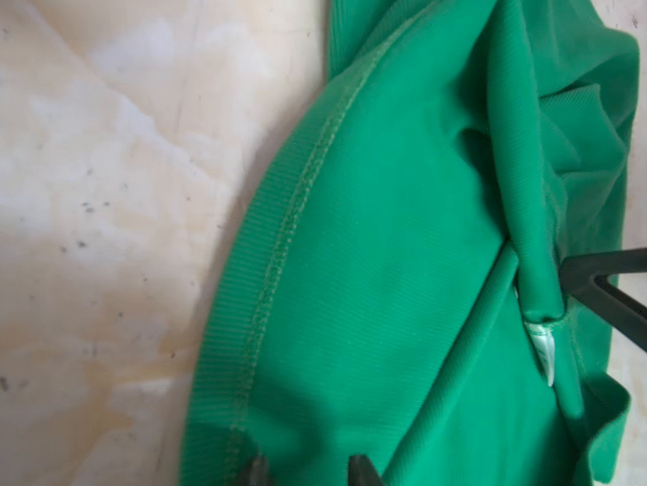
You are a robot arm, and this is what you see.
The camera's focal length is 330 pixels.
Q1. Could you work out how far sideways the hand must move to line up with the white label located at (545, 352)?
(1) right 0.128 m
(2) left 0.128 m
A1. 1

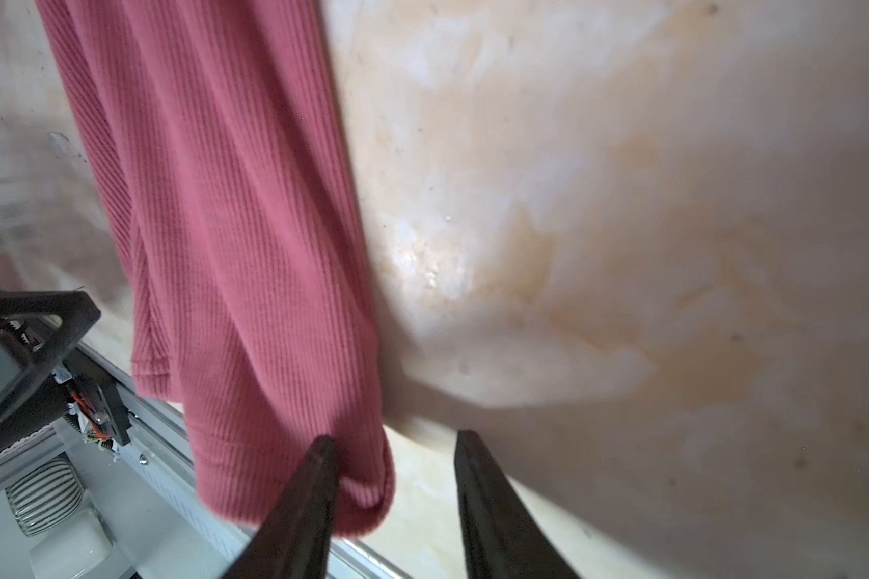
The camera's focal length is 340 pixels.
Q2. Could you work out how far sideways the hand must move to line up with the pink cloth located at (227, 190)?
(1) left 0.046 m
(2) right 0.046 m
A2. 1

